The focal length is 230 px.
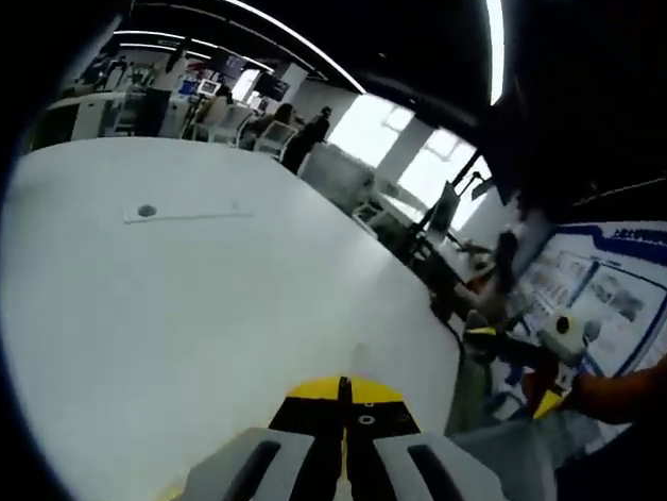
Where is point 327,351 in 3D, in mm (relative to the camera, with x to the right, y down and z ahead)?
(-9, 138, 287)

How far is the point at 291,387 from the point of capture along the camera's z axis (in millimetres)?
214

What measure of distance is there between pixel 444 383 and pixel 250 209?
0.57 metres

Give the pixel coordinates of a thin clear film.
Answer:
[361, 355]

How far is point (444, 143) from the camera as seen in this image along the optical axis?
12.816ft

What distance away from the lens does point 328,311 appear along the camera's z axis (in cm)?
36.1

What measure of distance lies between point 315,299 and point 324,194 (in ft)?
3.82

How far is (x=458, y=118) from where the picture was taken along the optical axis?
3.12 meters

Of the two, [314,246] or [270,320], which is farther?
[314,246]

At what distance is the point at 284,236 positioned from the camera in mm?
483

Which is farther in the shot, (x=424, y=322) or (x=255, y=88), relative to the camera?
(x=255, y=88)

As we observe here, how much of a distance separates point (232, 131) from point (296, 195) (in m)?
2.25

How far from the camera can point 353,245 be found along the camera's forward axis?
0.65 metres

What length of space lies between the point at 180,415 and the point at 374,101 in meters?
5.94

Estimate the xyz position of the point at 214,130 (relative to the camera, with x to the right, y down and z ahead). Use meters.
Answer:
(-1.388, -1.411, 2.058)

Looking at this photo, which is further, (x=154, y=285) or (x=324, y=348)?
(x=324, y=348)

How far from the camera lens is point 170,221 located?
317mm

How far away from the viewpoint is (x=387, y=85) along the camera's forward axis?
357.3 centimetres
